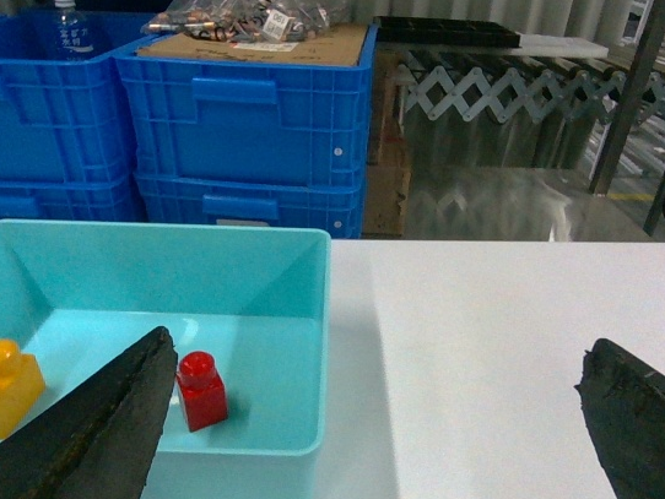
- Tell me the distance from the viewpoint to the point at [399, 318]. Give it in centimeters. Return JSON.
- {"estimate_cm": 50.4}
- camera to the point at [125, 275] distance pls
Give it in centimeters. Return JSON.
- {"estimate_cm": 46.9}
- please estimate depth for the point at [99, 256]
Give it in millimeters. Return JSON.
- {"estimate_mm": 459}
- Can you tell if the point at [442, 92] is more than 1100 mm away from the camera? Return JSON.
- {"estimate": true}
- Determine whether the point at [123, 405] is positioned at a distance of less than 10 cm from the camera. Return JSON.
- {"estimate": true}
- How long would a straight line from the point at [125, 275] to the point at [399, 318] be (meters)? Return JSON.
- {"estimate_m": 0.271}
